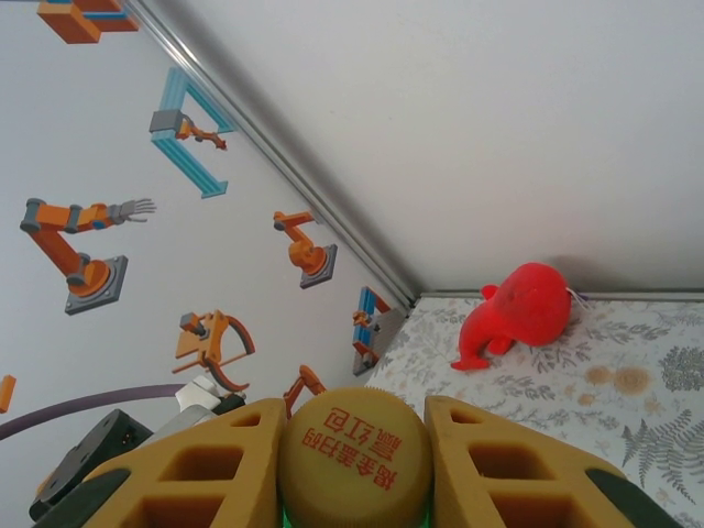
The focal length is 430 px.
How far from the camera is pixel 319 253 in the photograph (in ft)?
3.098

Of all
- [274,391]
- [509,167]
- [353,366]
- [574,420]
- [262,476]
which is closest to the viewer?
[262,476]

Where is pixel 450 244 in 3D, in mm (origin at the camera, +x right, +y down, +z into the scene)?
(195, -37, 868)

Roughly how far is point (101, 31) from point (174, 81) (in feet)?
0.436

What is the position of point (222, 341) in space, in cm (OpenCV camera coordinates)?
(-24.8, 15.0, 82.4)

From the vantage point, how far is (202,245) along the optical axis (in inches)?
32.01

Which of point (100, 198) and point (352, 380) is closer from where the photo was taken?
point (100, 198)

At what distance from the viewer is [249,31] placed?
753mm

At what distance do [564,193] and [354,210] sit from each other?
0.477m

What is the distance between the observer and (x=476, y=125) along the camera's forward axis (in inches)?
24.02

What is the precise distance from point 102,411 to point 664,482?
2.526 feet

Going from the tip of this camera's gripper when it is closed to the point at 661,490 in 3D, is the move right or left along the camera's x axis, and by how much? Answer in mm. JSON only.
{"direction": "right", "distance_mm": 311}

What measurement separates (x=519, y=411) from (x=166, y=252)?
638 mm

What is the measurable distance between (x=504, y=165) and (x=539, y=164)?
5.3cm

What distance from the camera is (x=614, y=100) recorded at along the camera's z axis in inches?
18.65

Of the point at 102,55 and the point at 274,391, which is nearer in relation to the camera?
the point at 102,55

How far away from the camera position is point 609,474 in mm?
62

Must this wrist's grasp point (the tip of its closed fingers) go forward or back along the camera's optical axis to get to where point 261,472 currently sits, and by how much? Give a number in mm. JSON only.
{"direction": "back", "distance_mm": 29}

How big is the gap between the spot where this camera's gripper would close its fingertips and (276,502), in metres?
0.024

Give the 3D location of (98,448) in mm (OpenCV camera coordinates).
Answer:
(-142, 103, 239)

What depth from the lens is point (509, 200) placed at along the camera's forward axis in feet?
2.233

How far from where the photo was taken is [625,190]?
548 millimetres

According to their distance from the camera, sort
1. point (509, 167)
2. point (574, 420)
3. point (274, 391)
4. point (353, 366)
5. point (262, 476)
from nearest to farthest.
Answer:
point (262, 476)
point (574, 420)
point (509, 167)
point (274, 391)
point (353, 366)

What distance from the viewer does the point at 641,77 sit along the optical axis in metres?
0.441

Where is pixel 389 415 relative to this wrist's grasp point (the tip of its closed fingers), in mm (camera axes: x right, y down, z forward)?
(6, -6, -13)

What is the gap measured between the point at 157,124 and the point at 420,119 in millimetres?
473

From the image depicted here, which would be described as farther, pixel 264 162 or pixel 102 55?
pixel 264 162
